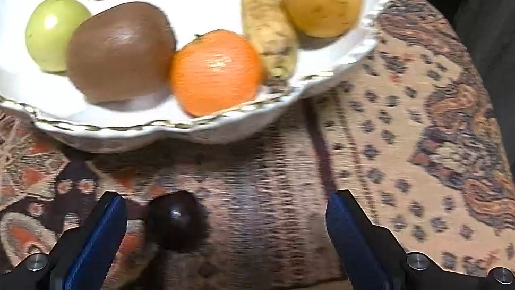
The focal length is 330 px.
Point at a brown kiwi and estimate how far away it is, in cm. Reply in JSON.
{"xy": [121, 50], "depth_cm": 15.5}
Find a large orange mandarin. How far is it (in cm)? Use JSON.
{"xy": [217, 72], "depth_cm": 15.5}
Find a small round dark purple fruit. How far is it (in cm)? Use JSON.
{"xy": [174, 220], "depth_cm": 13.2}
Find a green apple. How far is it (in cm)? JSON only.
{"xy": [54, 33], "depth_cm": 17.4}
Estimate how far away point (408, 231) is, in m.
0.14
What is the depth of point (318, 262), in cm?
13.9
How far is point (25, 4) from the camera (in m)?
0.21
